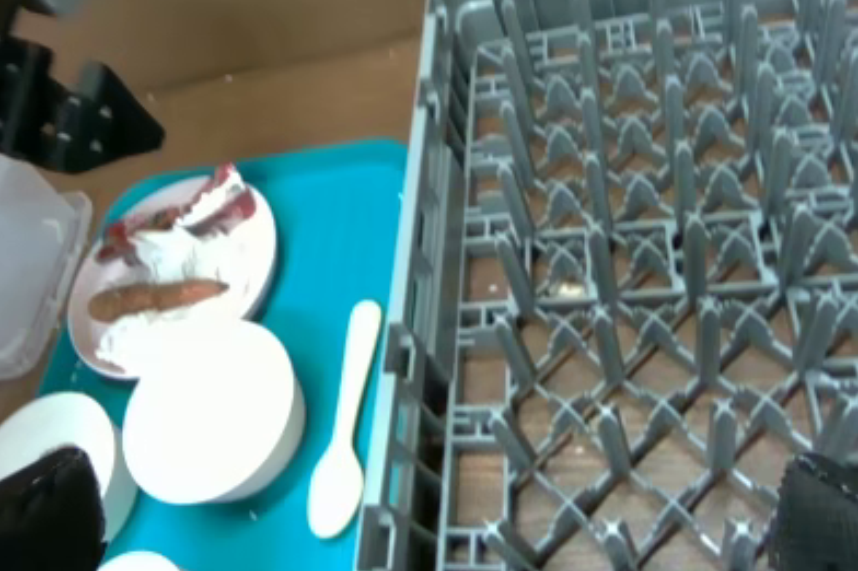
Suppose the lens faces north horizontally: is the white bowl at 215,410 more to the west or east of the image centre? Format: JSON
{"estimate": "west"}
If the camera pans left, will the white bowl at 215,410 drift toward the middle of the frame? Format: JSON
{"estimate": "yes"}
